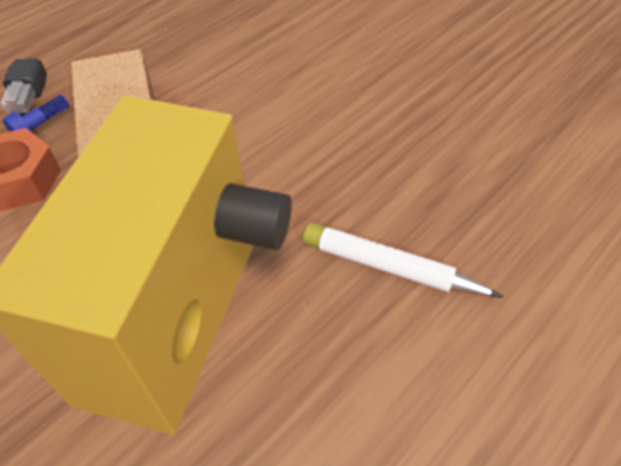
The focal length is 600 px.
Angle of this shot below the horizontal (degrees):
54
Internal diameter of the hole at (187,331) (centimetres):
2.2
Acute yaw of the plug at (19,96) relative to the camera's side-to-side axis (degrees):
87
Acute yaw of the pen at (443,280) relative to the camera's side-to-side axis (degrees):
23
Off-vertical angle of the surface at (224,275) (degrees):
0
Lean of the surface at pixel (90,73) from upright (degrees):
90
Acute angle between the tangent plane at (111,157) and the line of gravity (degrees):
90
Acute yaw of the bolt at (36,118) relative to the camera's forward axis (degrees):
44
